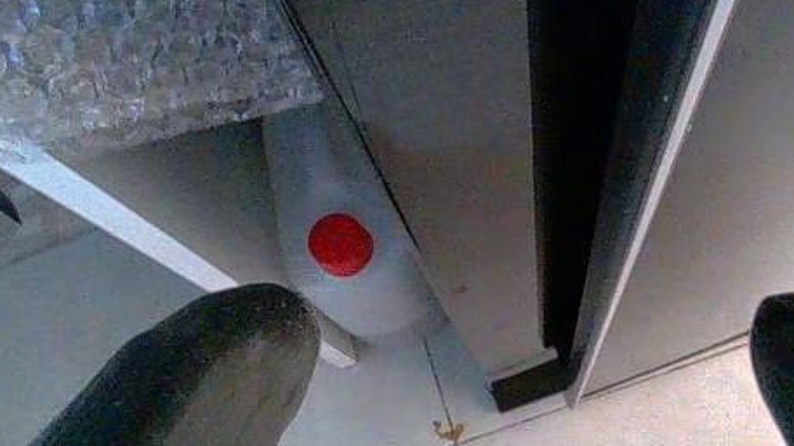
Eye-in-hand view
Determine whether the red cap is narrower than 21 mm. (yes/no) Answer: no
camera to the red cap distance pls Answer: About 512 mm.
